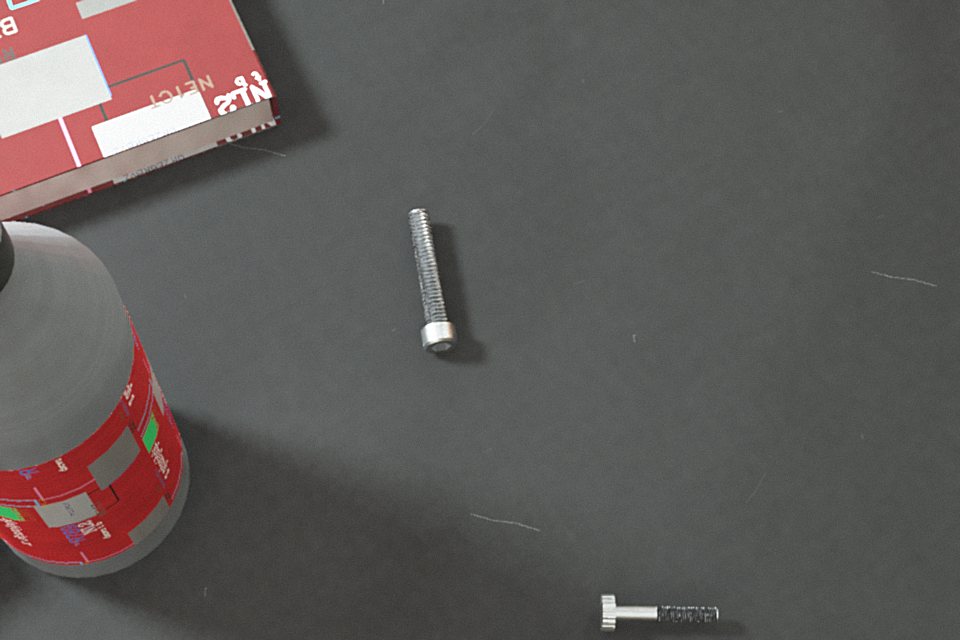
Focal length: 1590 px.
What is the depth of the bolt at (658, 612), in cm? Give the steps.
True size ≈ 3.9 cm
Edges: (600, 612), (717, 612)
Apparent size = 717 − 600 = 117 px
Distance from the camera = focal length × true size ÷ apparent size = 1590 × 3.9 ÷ 117 = 53.0 cm
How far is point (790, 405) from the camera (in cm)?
56.5
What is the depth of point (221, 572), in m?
0.54
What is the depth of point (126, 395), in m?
0.45
